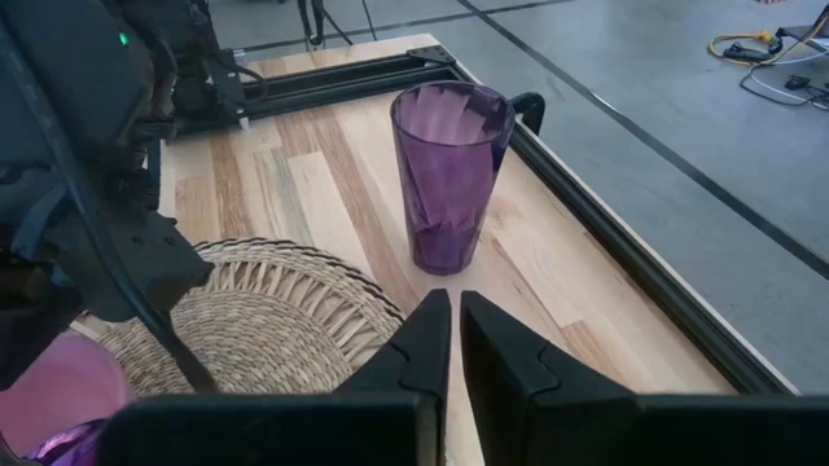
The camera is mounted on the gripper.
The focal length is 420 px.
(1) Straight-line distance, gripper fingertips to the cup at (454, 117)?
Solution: Around 253 millimetres to the cup at (454, 117).
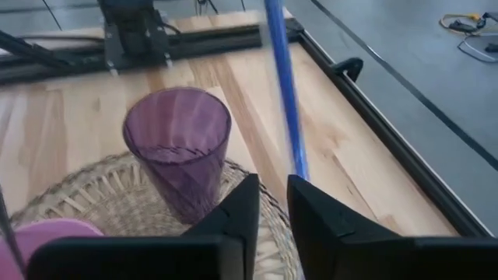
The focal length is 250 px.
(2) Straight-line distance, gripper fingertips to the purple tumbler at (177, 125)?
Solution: Around 175 millimetres to the purple tumbler at (177, 125).
